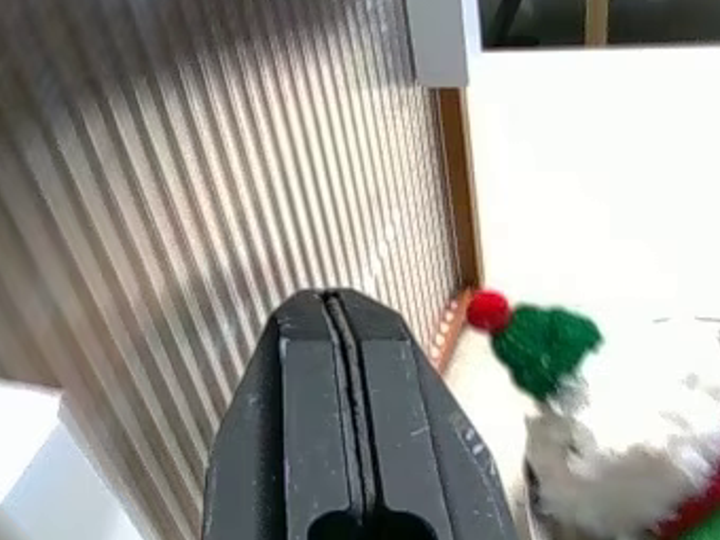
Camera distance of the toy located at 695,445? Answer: I'd say 22.5cm.
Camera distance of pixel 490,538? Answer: I'd say 7.0cm.
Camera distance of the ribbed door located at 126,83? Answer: I'd say 15.7cm.
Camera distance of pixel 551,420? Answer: I'd say 24.1cm.
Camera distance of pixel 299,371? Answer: I'd say 8.5cm.
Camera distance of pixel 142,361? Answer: I'd say 16.7cm.
